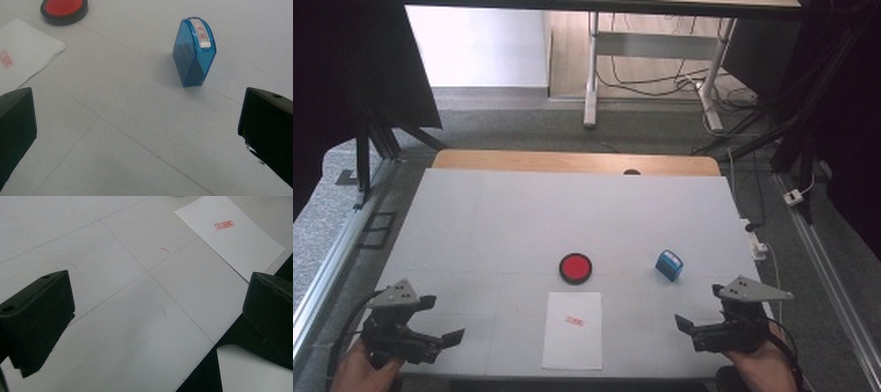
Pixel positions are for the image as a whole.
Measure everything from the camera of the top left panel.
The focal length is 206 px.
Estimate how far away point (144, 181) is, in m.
0.17
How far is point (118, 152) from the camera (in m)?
0.19
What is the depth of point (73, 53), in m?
0.26
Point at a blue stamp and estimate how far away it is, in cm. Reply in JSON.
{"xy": [194, 51], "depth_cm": 18.3}
